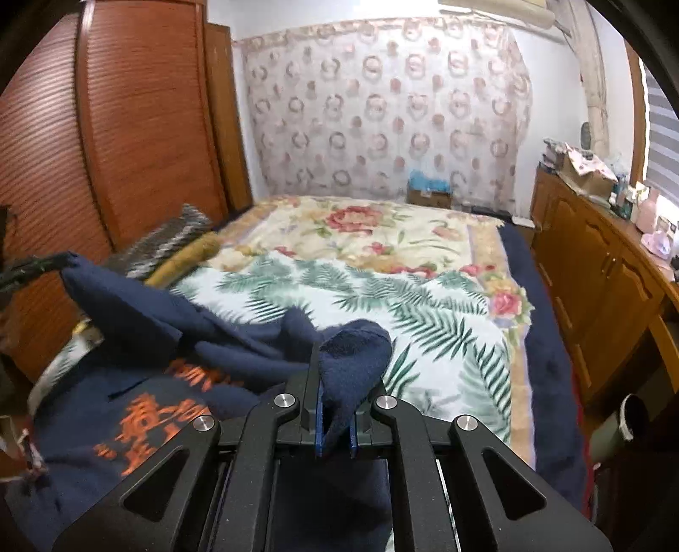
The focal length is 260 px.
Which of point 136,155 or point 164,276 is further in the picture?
point 136,155

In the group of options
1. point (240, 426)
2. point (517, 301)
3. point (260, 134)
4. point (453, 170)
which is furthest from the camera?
point (260, 134)

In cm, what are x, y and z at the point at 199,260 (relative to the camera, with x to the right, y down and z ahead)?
(-26.5, -3.1, 44.7)

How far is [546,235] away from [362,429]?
1981 millimetres

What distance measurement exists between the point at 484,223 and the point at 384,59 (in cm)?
137.8

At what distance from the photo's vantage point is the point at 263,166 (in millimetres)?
2163

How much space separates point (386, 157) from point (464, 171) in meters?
0.603

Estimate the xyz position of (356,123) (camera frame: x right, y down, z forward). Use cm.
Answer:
(13.4, -115.1, 175.2)

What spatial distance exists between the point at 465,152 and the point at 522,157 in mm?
473

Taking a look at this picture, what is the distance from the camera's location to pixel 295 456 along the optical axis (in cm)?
6.5

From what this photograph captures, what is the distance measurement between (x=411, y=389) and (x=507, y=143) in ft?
6.507

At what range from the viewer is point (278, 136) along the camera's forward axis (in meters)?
1.964

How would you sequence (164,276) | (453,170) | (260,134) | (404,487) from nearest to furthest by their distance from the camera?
1. (404,487)
2. (164,276)
3. (453,170)
4. (260,134)

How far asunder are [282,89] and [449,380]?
226.0 cm

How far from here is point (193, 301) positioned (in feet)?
1.223

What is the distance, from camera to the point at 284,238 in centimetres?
110.6

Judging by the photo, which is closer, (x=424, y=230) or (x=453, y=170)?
(x=424, y=230)

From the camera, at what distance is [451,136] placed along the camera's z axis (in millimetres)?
1597

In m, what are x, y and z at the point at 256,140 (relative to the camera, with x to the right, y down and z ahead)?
(-0.729, -1.204, 2.032)

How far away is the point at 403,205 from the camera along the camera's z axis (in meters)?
1.351

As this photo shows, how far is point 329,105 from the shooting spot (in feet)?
5.627

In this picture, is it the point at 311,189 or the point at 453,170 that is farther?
the point at 311,189

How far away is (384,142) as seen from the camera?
1.785 m
